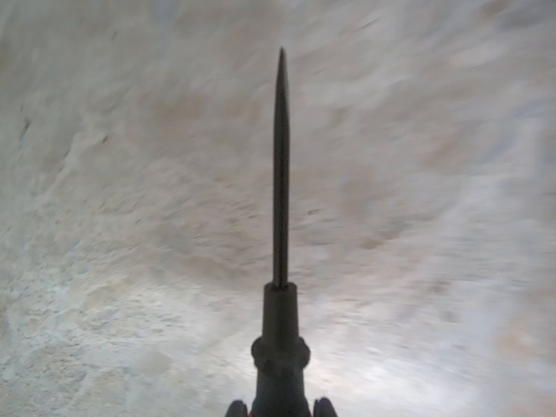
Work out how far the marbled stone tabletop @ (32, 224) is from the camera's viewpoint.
14.2 cm
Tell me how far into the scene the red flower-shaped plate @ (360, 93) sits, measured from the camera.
not in view
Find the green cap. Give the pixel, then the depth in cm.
not in this picture
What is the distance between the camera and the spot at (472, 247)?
12.8 cm
